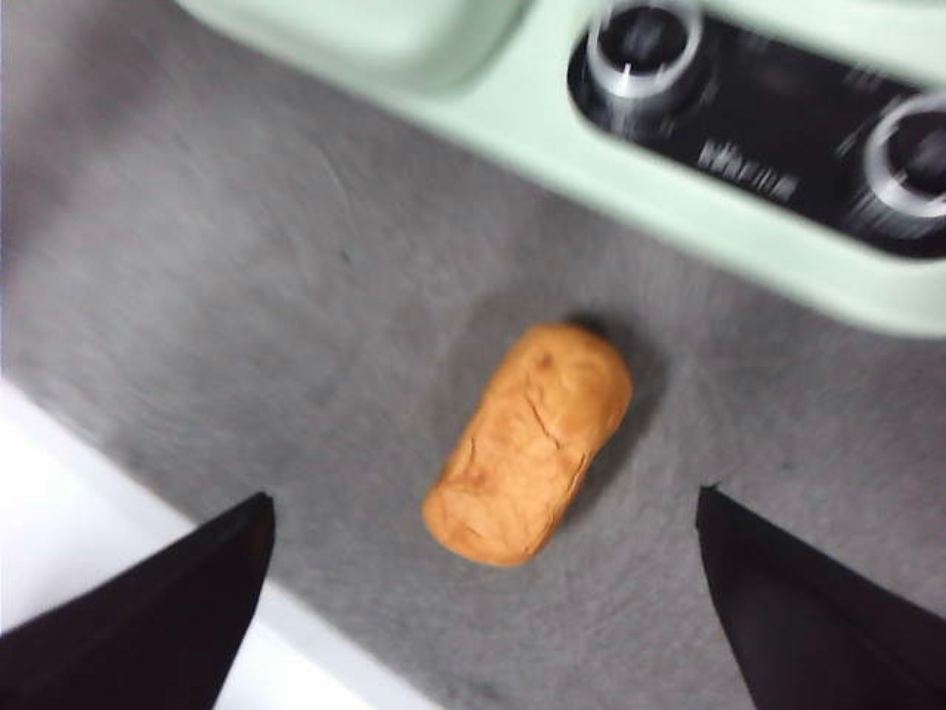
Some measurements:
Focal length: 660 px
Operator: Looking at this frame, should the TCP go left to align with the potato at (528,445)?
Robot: No
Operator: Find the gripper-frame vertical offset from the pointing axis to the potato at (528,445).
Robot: Down: 1.5 inches
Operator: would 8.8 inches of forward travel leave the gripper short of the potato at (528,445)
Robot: No
